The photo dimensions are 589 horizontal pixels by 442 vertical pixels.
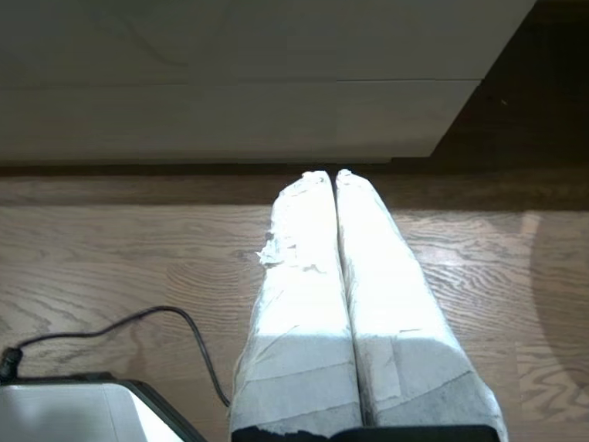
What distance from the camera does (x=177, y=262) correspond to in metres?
0.89

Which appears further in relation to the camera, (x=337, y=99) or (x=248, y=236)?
(x=248, y=236)

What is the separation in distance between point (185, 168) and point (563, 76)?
747mm

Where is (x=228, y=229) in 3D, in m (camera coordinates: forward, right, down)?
(0.901, -0.117, 0.015)

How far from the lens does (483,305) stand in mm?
861

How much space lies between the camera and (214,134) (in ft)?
2.44

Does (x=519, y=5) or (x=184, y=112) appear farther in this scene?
(x=184, y=112)

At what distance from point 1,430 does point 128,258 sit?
359mm

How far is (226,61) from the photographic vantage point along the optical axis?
0.55 m

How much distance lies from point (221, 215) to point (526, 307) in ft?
1.82

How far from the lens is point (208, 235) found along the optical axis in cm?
89.9

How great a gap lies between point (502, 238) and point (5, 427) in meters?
0.80

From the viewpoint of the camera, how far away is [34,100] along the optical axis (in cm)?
64.1

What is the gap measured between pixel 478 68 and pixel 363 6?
17.6cm

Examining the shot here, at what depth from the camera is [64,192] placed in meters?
0.92

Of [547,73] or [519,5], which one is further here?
[547,73]

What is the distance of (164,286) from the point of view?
877 millimetres

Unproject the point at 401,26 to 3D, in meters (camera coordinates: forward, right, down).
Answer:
(0.499, 0.108, -0.194)

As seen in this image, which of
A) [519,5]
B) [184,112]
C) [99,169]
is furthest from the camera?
[99,169]

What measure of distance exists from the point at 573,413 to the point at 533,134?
0.49 m

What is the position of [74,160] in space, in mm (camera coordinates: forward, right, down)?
(865, -379, -105)

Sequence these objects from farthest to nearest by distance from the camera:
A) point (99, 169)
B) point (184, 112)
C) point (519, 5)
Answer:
point (99, 169) > point (184, 112) > point (519, 5)

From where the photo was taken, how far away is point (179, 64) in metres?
0.56
